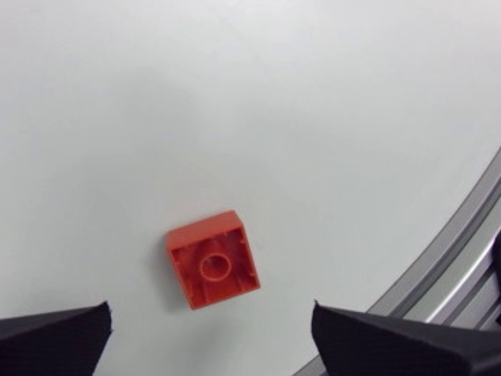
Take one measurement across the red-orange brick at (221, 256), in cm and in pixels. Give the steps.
True size ≈ 3.2 cm
Opposite edges: (174, 272), (247, 248)
Apparent size = √((247 − 174)² + (272 − 248)²) = 77 px
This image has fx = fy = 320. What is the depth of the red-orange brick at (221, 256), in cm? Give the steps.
Depth = focal length × true size ÷ apparent size = 320 × 3.2 ÷ 77 = 13.3 cm
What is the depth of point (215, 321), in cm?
16.8
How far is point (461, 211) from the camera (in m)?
0.16
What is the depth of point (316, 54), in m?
0.13
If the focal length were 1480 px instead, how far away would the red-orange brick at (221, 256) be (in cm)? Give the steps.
Depth = focal length × true size ÷ apparent size = 1480 × 3.2 ÷ 77 = 61.5 cm
